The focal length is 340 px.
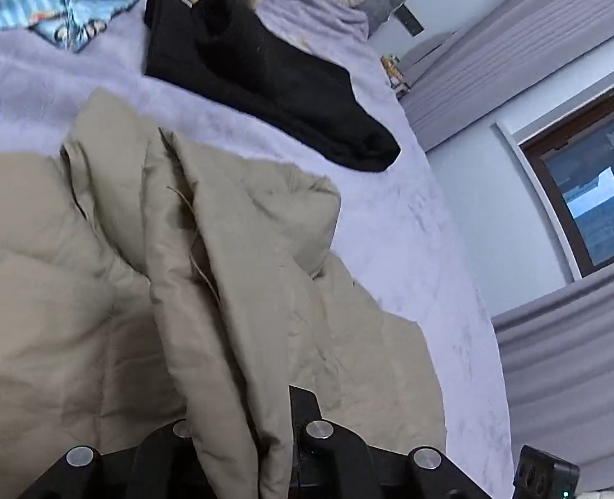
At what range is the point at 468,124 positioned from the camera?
1.453 meters

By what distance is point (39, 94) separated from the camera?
20.0cm

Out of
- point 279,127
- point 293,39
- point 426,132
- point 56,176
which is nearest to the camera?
point 56,176

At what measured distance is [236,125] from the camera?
14.66 inches

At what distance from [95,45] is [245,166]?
0.224m

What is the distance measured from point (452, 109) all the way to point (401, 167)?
0.922 meters

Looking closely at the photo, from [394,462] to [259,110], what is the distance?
427 mm

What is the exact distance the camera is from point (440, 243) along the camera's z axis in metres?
0.724

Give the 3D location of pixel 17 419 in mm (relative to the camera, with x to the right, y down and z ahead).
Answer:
(-130, 78, 103)

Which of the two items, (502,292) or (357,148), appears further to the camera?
(502,292)

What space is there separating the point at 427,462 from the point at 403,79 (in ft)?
6.280

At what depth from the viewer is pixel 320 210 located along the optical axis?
11.78 inches

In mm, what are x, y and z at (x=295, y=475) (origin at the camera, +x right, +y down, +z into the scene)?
(-1, 52, 69)

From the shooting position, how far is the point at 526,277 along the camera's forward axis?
46.20 inches

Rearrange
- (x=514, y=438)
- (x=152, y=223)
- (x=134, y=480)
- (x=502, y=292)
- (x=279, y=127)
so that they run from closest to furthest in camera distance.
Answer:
(x=134, y=480) → (x=152, y=223) → (x=279, y=127) → (x=514, y=438) → (x=502, y=292)

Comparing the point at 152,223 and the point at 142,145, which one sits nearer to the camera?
the point at 152,223

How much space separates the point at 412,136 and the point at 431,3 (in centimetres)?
108.6

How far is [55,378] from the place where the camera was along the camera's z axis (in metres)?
0.126

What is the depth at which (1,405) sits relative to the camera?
101mm

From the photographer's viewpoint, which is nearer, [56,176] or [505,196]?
[56,176]

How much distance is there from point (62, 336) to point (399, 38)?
200.9 cm

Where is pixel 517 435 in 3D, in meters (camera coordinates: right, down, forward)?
(0.787, 0.632, 0.949)

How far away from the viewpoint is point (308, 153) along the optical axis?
19.02 inches
